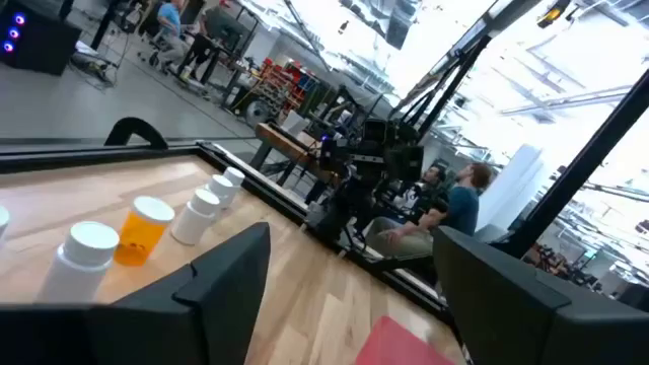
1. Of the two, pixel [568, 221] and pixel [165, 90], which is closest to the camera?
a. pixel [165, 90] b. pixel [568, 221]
b.
